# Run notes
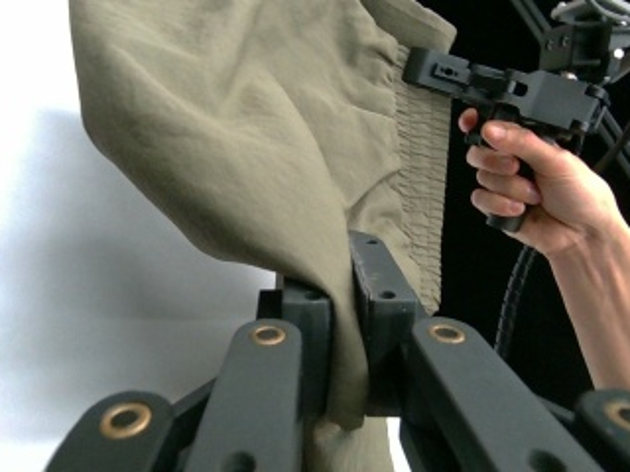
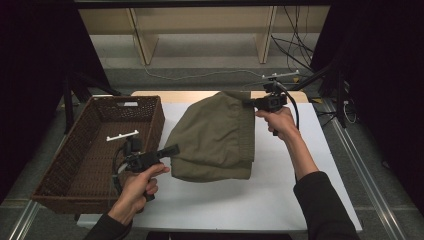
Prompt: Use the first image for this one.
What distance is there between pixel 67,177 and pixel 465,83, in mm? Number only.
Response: 267

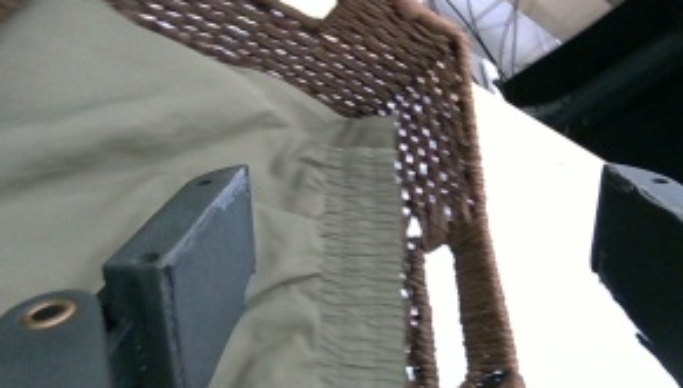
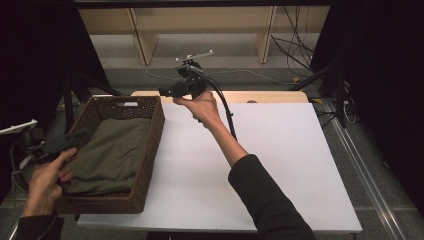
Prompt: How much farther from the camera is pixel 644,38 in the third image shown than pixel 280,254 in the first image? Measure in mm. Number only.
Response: 1297

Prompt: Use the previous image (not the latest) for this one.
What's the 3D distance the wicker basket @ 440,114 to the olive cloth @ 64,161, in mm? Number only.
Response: 217

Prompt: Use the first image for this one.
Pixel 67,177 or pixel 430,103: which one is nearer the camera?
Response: pixel 67,177

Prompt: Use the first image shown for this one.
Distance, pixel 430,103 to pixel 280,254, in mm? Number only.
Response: 251

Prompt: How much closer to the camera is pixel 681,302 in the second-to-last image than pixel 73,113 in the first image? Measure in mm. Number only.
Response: 209

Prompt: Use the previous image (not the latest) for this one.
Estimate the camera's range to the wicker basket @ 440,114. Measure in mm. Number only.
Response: 335

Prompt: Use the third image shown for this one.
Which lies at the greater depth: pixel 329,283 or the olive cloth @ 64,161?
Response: pixel 329,283

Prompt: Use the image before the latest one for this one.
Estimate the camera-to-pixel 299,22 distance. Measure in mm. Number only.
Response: 338

